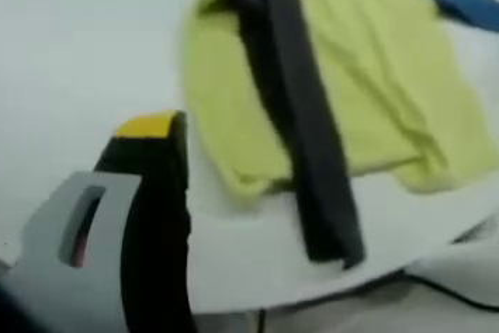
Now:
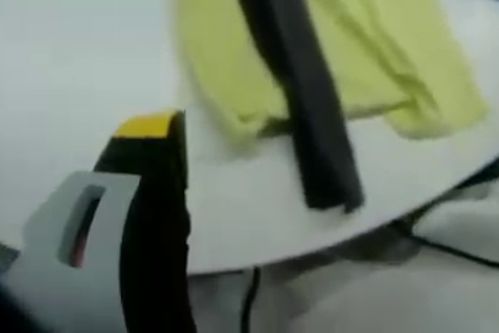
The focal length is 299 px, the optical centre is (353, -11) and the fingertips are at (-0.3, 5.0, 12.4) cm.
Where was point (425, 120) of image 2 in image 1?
[433, 174]
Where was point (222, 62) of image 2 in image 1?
[226, 118]
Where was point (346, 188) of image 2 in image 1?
[348, 243]
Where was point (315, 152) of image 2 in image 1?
[318, 207]
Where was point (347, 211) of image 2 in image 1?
[348, 266]
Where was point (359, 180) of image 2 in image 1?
[361, 236]
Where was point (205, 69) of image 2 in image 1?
[208, 125]
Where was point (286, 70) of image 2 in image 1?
[290, 126]
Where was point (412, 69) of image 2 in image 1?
[423, 122]
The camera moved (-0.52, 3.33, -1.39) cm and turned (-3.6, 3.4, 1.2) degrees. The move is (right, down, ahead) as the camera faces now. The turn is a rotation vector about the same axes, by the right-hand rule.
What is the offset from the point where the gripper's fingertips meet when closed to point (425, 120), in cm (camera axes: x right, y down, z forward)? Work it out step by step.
In image 1: (433, 174)
Lens distortion: too large to triangulate
Depth by eye ≈ 27.5 cm
Right of the camera ≈ 7.2 cm
Down from the camera ≈ 13.2 cm
From the fingertips = (right, down, depth) − fingertips = (7.2, 13.2, 27.5) − (-0.3, 5.0, 12.4) = (7.5, 8.2, 15.1) cm
Between the fingers? no
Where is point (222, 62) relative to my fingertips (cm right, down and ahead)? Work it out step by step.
In image 1: (226, 118)
Lens distortion: too large to triangulate
Depth by eye ≈ 21.8 cm
Right of the camera ≈ -10.5 cm
Down from the camera ≈ 5.8 cm
From the fingertips = (right, down, depth) − fingertips = (-10.5, 5.8, 21.8) − (-0.3, 5.0, 12.4) = (-10.2, 0.8, 9.4) cm
Between the fingers? no
